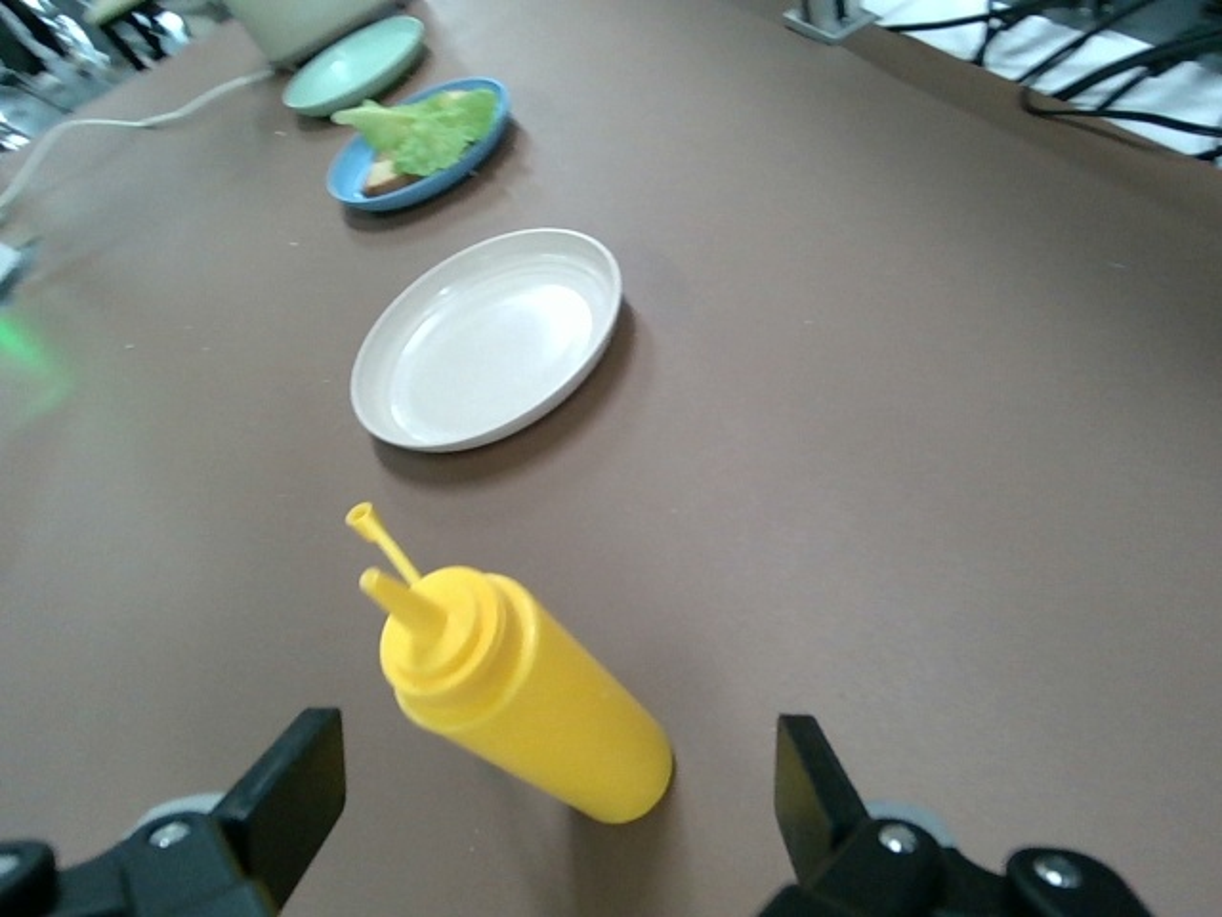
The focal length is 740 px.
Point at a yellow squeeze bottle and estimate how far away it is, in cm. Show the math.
Pixel: (482, 667)
Opposite edges: (459, 742), (535, 598)
Size in pixels = sqrt((535 - 459)^2 + (742 - 598)^2) = 163 px
Actual size: about 4.4 cm
Depth = focal length * actual size / size in pixels = 740 * 4.4 / 163 = 20.0 cm
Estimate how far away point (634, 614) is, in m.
0.356
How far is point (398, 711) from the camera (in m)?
0.370
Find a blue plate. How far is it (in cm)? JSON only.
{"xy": [354, 161], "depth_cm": 74.8}
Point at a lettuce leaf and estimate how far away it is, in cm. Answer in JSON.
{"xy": [426, 134], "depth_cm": 67.0}
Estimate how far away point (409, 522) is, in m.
0.446
